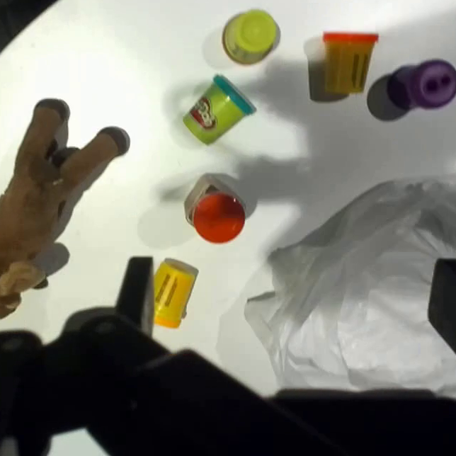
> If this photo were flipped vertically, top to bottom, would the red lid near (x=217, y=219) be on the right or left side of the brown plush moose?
Right
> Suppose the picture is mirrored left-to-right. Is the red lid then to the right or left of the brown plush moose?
Left
